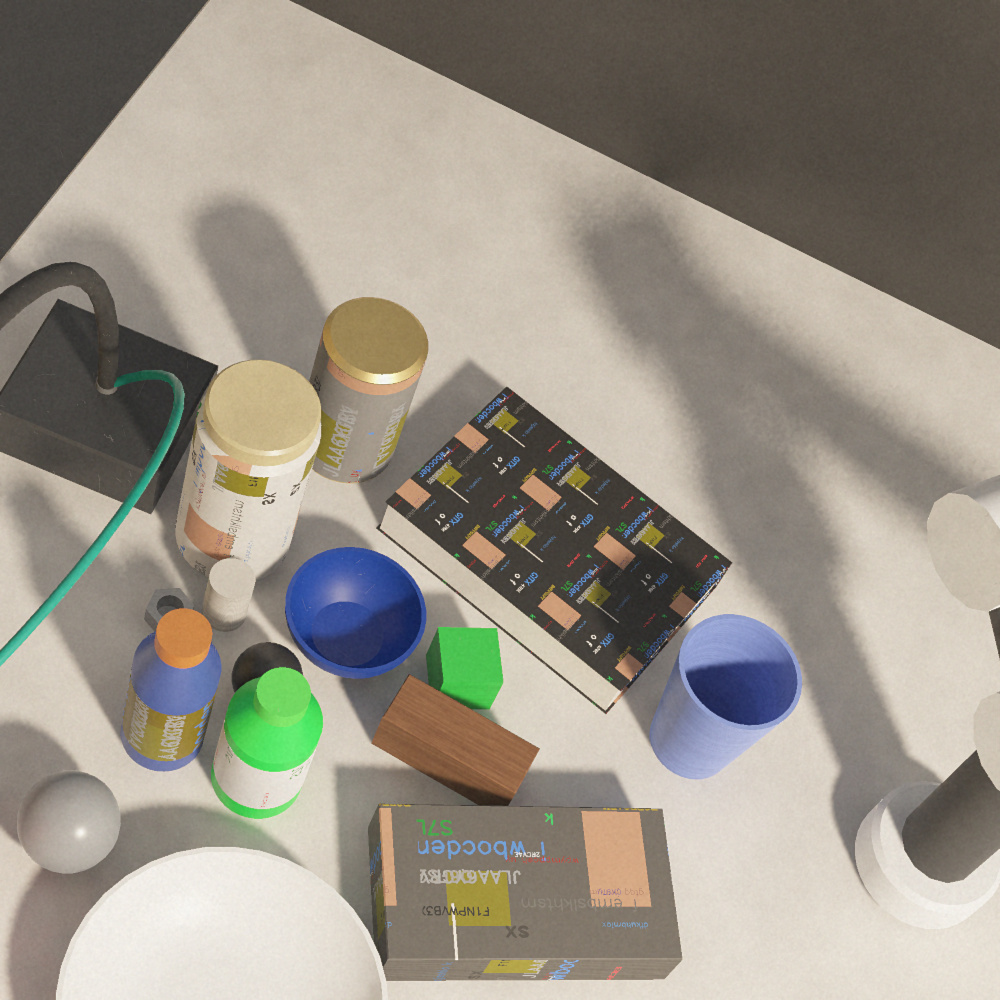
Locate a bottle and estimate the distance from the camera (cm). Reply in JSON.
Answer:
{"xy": [171, 692], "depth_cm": 109.1}

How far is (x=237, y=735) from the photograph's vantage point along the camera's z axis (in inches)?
43.43

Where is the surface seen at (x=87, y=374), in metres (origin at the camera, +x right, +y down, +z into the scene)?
(-0.259, -0.079, 1.249)

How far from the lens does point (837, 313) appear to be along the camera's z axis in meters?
1.487

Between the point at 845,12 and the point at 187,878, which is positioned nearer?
the point at 187,878

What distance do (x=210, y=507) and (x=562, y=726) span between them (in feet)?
0.857

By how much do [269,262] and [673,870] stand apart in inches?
19.84

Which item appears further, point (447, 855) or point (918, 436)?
point (918, 436)

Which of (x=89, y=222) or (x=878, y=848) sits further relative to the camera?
(x=89, y=222)

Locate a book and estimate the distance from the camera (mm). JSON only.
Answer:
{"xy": [553, 547], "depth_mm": 1276}

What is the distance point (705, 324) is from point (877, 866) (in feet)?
1.413

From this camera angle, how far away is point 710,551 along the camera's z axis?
130.3 centimetres

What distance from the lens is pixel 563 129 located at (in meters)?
1.513

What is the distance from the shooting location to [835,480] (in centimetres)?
140.2

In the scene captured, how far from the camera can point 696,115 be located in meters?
1.451

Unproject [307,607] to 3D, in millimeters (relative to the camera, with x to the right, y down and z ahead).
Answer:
(-120, 67, 1239)

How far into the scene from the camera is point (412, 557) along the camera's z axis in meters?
1.286

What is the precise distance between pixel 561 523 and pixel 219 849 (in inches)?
12.57

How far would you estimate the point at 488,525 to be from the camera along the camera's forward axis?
4.177 ft
